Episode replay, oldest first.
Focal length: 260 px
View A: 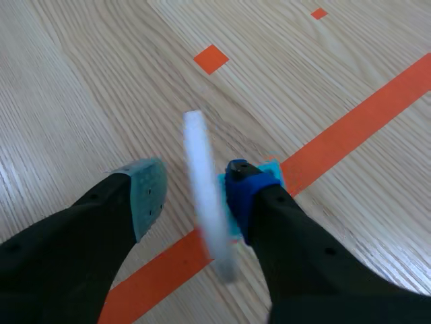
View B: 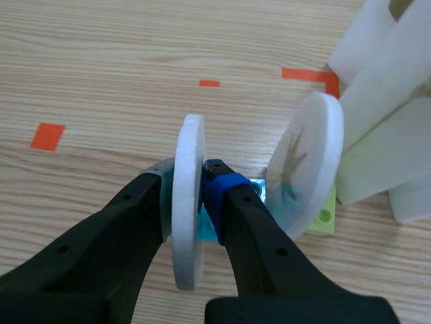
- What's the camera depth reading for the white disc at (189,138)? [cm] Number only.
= 8.9
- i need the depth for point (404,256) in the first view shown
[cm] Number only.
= 13.4
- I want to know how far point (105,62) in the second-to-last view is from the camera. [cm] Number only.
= 19.9
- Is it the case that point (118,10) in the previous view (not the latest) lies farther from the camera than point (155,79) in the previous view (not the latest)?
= Yes.
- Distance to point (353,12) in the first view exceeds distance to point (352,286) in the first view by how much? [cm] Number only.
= 14.5
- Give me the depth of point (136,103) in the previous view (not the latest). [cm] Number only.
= 18.3
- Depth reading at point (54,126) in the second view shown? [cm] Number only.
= 18.9
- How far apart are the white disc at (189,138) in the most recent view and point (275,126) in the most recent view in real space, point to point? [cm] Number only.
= 11.5
